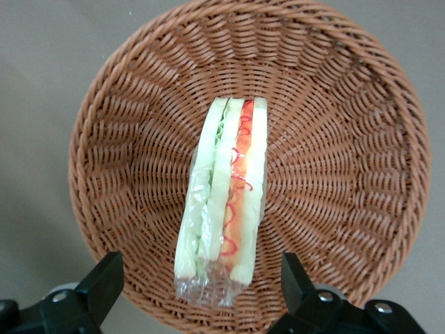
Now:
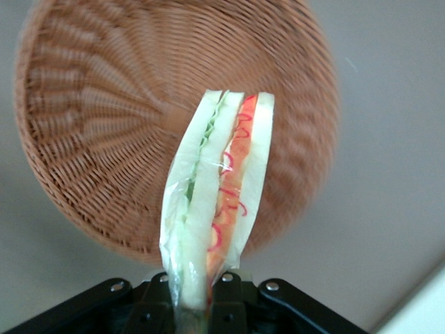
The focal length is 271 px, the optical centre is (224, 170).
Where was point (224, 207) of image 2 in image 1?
moved
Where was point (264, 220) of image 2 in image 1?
hidden
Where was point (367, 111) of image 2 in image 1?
[428, 203]
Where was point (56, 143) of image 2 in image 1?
[104, 177]
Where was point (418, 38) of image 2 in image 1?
out of view
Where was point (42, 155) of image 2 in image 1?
[87, 189]
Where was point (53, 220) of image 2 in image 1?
[68, 252]
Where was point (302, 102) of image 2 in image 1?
[378, 188]
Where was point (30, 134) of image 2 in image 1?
[82, 166]
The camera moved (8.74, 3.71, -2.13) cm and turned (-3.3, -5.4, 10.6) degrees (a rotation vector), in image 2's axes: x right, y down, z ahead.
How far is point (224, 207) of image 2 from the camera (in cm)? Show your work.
Match in image 1: it moved, so can't triangulate
Depth by eye ≈ 13.4 cm
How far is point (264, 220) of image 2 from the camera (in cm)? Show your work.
Match in image 1: hidden, so can't triangulate
Depth by eye ≈ 26.3 cm
